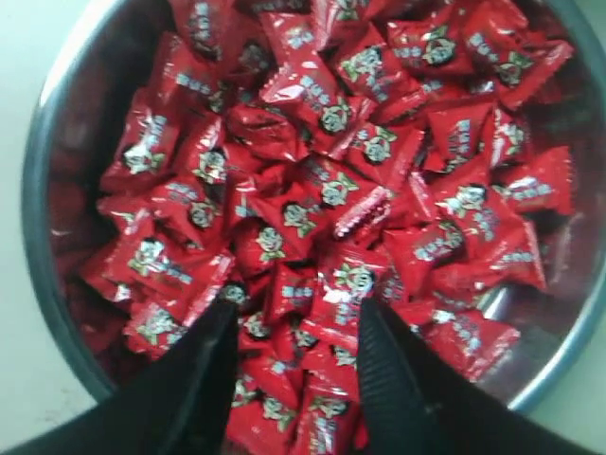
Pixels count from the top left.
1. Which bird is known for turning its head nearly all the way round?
The owl
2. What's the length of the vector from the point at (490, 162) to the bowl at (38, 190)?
About 17.7 cm
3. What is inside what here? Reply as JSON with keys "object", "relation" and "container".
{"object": "red wrapped packets", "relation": "in", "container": "metal bowl"}
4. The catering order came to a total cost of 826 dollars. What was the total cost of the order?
The total cost was 826 dollars.
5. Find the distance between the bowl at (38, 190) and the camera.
About 17.2 cm
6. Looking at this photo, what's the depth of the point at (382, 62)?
About 19.3 cm
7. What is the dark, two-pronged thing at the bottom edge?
It is the gripper, with its two fingers reaching over the bowl.
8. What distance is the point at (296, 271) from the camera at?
About 20.0 cm
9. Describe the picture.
A dark gripper reaches over a round metal bowl filled with many small, shiny red packets with printed wrappers.
